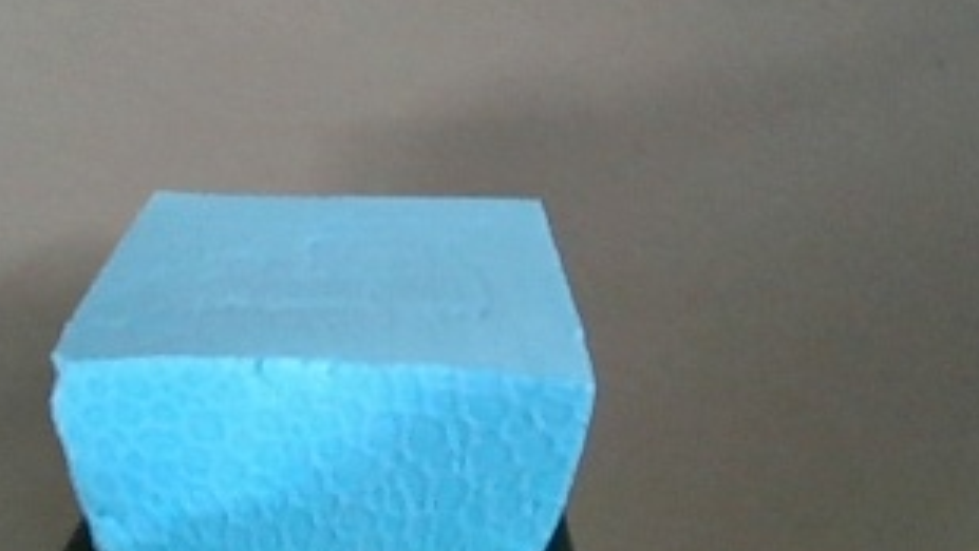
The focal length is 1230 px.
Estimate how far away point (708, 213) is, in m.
0.292
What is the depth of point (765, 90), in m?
0.293
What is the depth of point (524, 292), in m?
0.149
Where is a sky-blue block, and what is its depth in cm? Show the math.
Location: (324, 397)
Edge pixels: (84, 505), (563, 512)
Size in pixels = √((563 − 84)² + (512 − 505)²) = 479 px
Physical size ≈ 5.2 cm
Distance = focal length × physical size ÷ size in pixels = 1230 × 5.2 ÷ 479 = 13.4 cm
